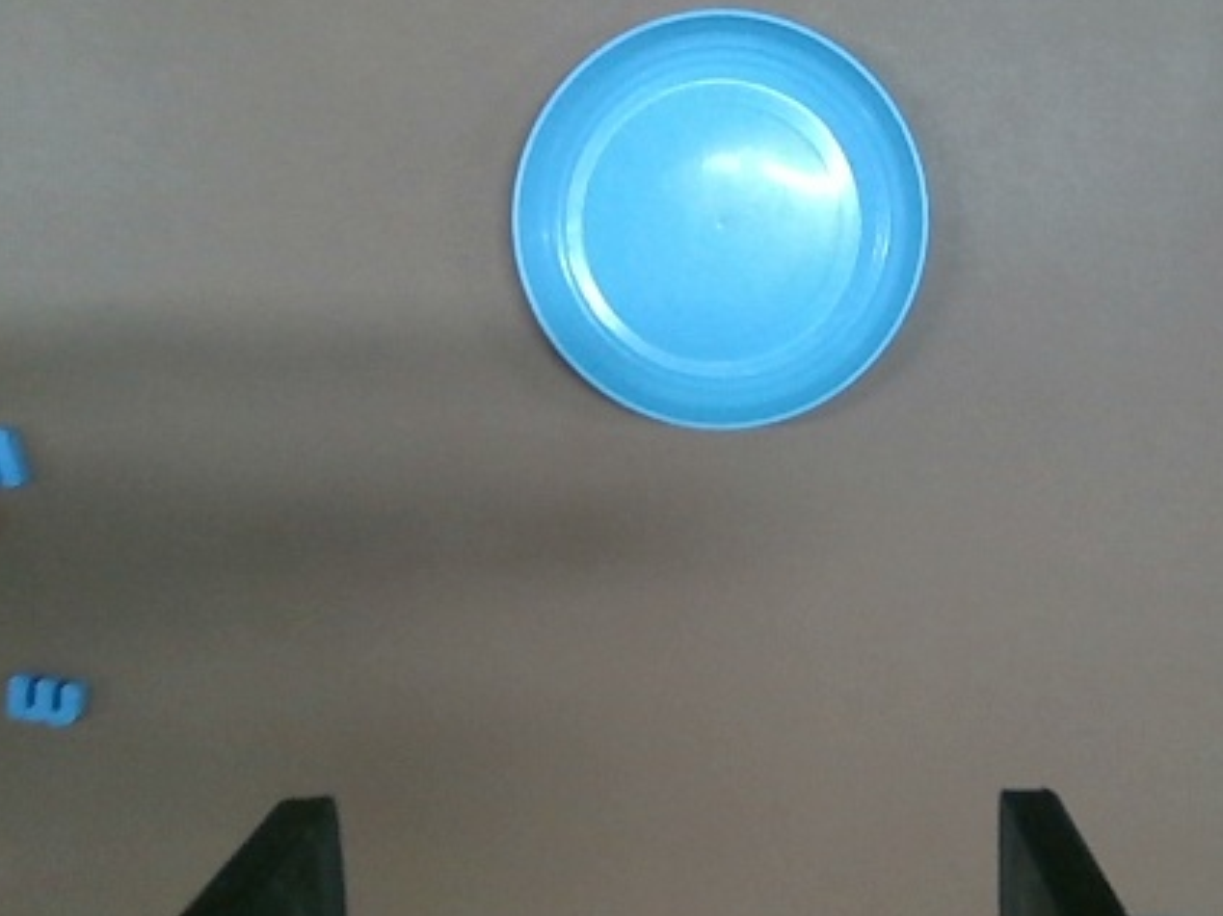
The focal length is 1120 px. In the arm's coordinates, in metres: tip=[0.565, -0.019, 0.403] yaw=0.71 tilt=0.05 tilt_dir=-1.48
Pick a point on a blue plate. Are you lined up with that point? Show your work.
Blue plate: at (718, 186)
Where the gripper would land: (737, 398)
Error right in the picture ≈ -0.008 m
Error up in the picture ≈ 0.103 m
Picture right, in the arm's axes = (cos(yaw), sin(yaw)) = (cos(0.71), sin(0.71)) = (0.758, 0.652)
Picture up, in the arm's axes = (-sin(yaw), cos(yaw)) = (-0.652, 0.758)
Move = error right × picture right + error up × picture up = -0.008 × (0.758, 0.652) + 0.103 × (-0.652, 0.758) = (-0.073, 0.073) m
Target = tip + move = (0.565, -0.019) + (-0.073, 0.073) = (0.492, 0.054) m
Length of the move = √((-0.073)² + 0.073²) = 0.103 m
Lined up (within 0.02 m)? 0.103 ≥ 0.02, so no
